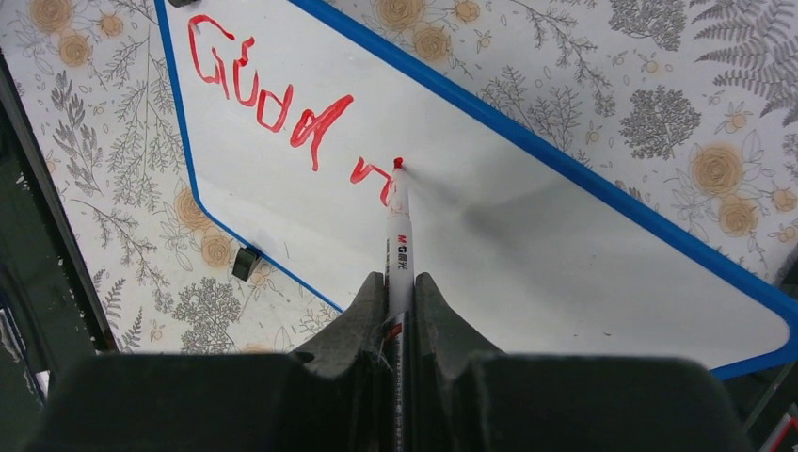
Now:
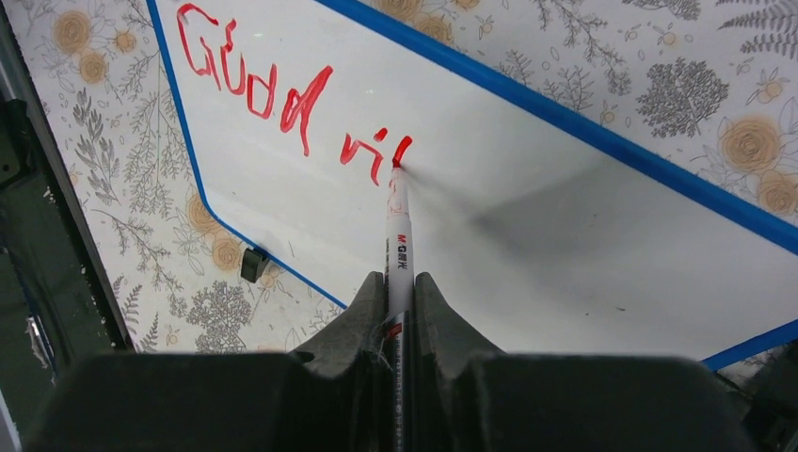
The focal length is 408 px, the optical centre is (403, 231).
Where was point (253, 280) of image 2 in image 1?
[245, 278]
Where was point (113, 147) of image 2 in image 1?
[96, 135]
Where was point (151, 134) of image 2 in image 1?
[138, 124]
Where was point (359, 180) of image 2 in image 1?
[369, 200]
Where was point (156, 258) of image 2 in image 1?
[141, 252]
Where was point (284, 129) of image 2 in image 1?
[294, 144]
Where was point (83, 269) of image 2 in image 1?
[60, 261]
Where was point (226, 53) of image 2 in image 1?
[239, 66]
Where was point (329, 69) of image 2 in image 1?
[350, 98]
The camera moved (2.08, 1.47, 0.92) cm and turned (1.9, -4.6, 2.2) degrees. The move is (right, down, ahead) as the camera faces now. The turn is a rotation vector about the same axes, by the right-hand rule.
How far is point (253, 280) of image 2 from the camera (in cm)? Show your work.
Match in image 1: (245, 278)
Lens distortion: small
With the camera's turn undone = (245, 278) rotated by (-1.9, 4.6, -2.2) degrees = (283, 296)
Parallax in x = 283 - 253 = 30 px
Pixels from centre = 283 - 403 = -120 px
Depth = (focal length * move right - pixels from centre * move ahead) / parallax = (408 * 2.08 - (-120) * 0.92) / 30 = (848.64 - (-110.4)) / 30 = 959.04 / 30 = 32.0 cm
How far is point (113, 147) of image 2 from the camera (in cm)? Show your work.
Match in image 1: (96, 135)
Lens distortion: small
With the camera's turn undone = (96, 135) rotated by (-1.9, 4.6, -2.2) degrees = (143, 164)
Parallax in x = 143 - 113 = 30 px
Pixels from centre = 143 - 403 = -260 px
Depth = (focal length * move right - pixels from centre * move ahead) / parallax = (408 * 2.08 - (-260) * 0.92) / 30 = (848.64 - (-239.2)) / 30 = 1087.84 / 30 = 36.3 cm
